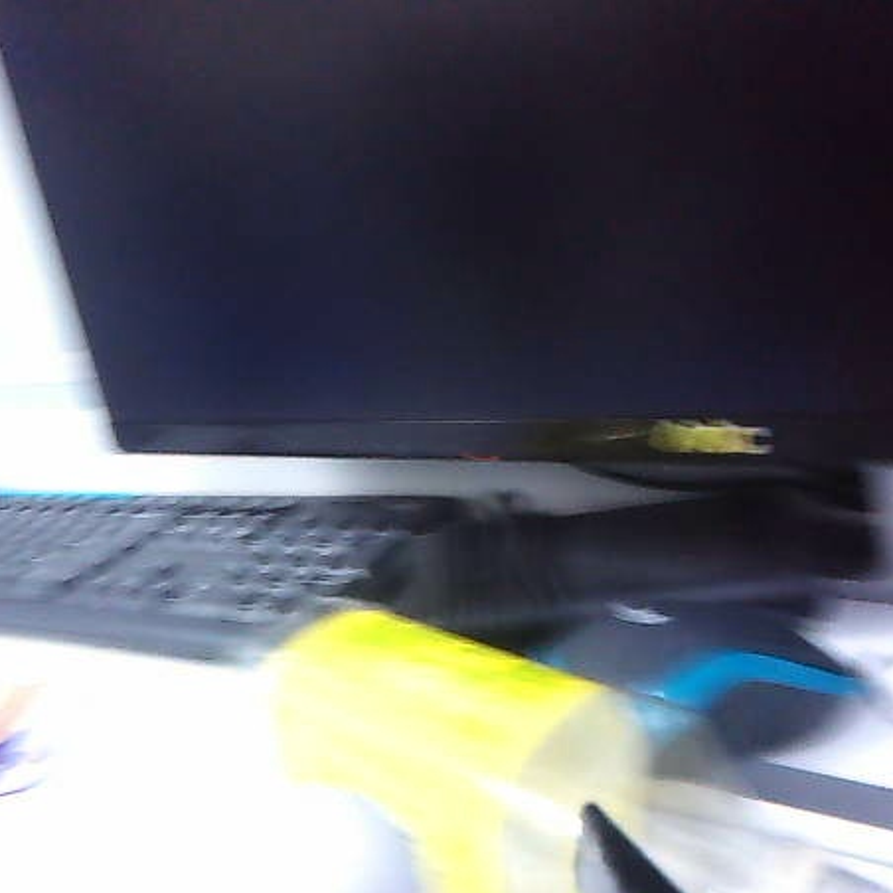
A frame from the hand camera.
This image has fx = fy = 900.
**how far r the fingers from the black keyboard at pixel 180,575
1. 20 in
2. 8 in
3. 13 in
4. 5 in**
3. 13 in

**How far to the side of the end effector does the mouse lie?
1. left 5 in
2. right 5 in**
2. right 5 in

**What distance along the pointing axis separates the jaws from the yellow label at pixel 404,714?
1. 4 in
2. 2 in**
1. 4 in

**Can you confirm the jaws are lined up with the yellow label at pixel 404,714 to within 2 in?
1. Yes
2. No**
2. No

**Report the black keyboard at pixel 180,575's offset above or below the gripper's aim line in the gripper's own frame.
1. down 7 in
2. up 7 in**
1. down 7 in

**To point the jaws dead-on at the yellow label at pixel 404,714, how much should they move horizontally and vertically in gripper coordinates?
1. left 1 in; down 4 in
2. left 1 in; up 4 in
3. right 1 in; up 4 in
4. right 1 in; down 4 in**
4. right 1 in; down 4 in

